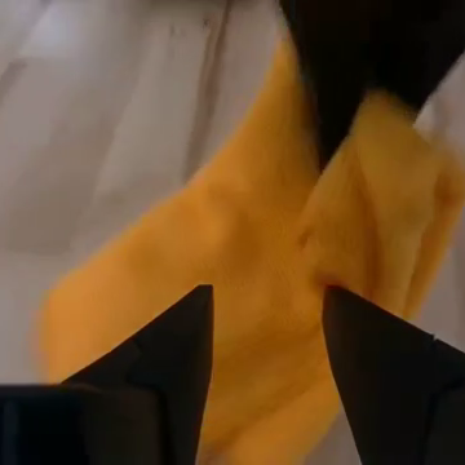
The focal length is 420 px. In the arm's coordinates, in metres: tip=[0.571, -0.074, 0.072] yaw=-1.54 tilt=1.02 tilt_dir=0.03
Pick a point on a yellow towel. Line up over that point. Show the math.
Yellow towel: at (336, 225)
Going straight down, the gripper lands at: (269, 369)
Error right in the image ≈ 0.017 m
Error up in the image ≈ 0.019 m
Image right, in the arm's axes = (cos(yaw), sin(yaw)) = (cos(-1.54), sin(-1.54)) = (0.031, -1.000)
Image up, in the arm's axes = (-sin(yaw), cos(yaw)) = (1.000, 0.031)
Move = error right * image right + error up * image up = 0.017 * (0.031, -1.000) + 0.019 * (1.000, 0.031) = (0.020, -0.016) m
Target = tip + move = (0.571, -0.074) + (0.020, -0.016) = (0.591, -0.090) m
Length of the move = sqrt(0.020^2 + (-0.016)^2) = 0.026 m
Lined up before moving (within 0.02 m)? 0.026 >= 0.02, so no
